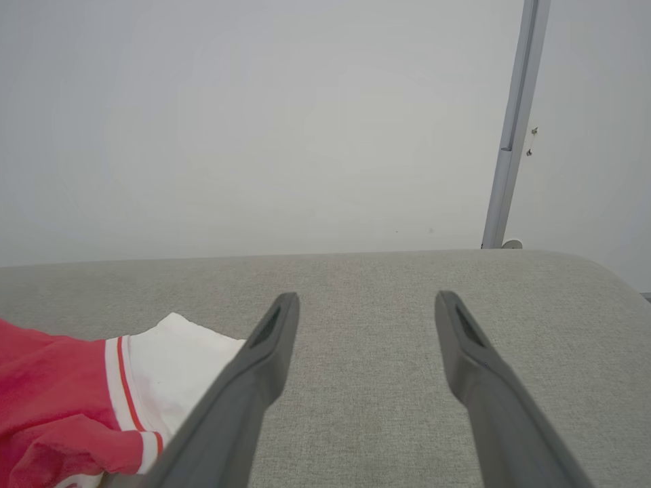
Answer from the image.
the spot at (496, 160) camera depth: 564 millimetres.
the spot at (504, 398) distance to camera: 66 millimetres.
camera-to-spot at (307, 218) distance: 626 millimetres.
the spot at (376, 468) distance from lens: 220 millimetres.
nearer to lens (the spot at (120, 51) / the spot at (563, 312)): The spot at (563, 312).
the spot at (553, 275) distance from viewpoint: 399 millimetres.
the spot at (496, 160) ↔ the spot at (504, 398) distance: 591 millimetres.
